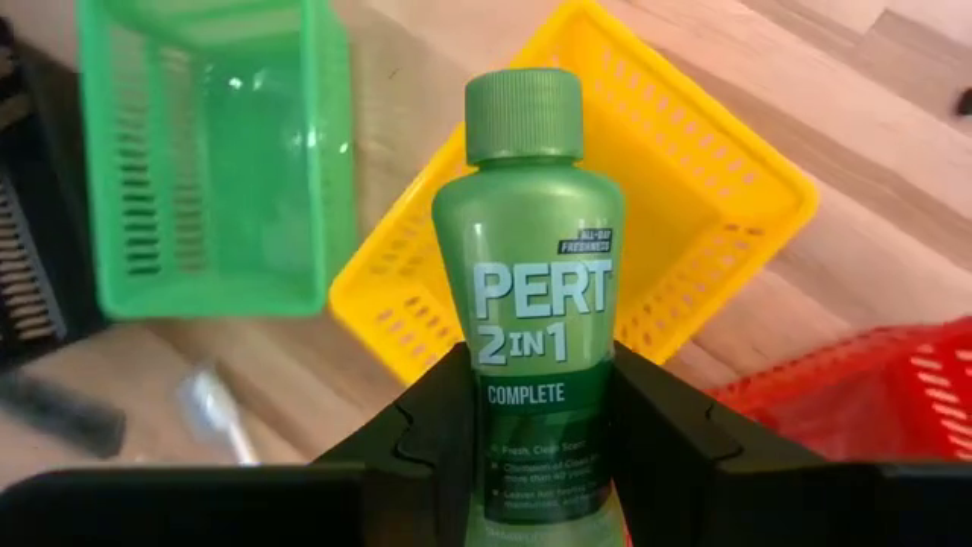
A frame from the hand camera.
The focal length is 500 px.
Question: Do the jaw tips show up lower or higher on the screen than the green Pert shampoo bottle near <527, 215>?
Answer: Lower.

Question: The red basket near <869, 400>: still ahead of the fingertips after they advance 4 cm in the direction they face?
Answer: Yes.

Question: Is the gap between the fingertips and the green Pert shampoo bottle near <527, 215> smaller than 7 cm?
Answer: Yes.

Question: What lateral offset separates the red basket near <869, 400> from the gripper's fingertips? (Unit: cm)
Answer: Right: 14.8 cm.

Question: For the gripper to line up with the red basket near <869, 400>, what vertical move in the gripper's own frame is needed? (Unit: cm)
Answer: Down: 6.8 cm.

